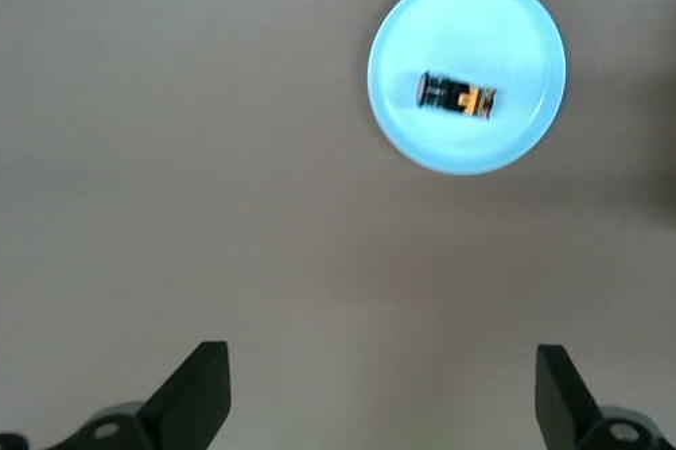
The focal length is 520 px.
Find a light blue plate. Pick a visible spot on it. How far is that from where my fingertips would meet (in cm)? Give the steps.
Where the fingertips would meet: at (382, 372), depth: about 16.4 cm
Light blue plate: at (469, 27), depth: about 49.1 cm
Ahead = object depth - fingertip depth = 49.1 - 16.4 = 32.7 cm
Right of the fingertips: about 6.1 cm
Down from the fingertips: about -20.1 cm
Total distance = sqrt(ahead^2 + right^2 + down^2) = sqrt(32.7^2 + 6.1^2 + (-20.1)^2) = 38.9 cm
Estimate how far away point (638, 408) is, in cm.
62.2
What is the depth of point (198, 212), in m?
0.541
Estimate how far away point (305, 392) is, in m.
0.606
